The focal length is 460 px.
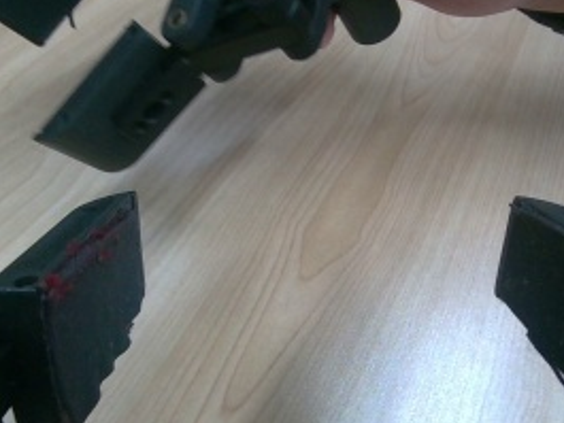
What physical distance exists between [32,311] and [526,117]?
0.912ft

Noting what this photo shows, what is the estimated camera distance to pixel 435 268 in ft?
0.658

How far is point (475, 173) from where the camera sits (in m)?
0.236

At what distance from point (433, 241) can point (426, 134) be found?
68mm

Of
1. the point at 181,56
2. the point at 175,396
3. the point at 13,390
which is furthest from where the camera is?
the point at 175,396

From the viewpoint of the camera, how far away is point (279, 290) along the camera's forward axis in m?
0.186

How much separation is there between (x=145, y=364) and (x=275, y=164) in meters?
0.108

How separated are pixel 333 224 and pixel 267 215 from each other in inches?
1.17

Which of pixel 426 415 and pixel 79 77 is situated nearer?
pixel 426 415

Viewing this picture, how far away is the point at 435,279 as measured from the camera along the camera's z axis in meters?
0.198

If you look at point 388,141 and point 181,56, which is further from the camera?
point 388,141

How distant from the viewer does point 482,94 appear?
0.898ft

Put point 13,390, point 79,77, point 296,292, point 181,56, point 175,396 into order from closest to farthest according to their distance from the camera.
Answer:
point 13,390 → point 181,56 → point 175,396 → point 296,292 → point 79,77

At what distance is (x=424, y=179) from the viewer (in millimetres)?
229

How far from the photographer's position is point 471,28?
0.313m

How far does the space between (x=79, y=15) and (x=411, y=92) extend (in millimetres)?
202

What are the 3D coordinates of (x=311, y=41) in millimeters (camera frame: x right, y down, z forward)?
(6, -36, 98)

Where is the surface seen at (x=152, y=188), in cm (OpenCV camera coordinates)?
(-5.8, -1.1, 20.7)

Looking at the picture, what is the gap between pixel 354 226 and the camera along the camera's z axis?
208 mm

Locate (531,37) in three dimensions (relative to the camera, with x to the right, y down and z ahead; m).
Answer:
(0.172, -0.121, 0.316)

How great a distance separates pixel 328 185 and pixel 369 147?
1.40 inches

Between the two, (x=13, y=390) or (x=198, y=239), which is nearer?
(x=13, y=390)

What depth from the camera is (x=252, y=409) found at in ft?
0.522
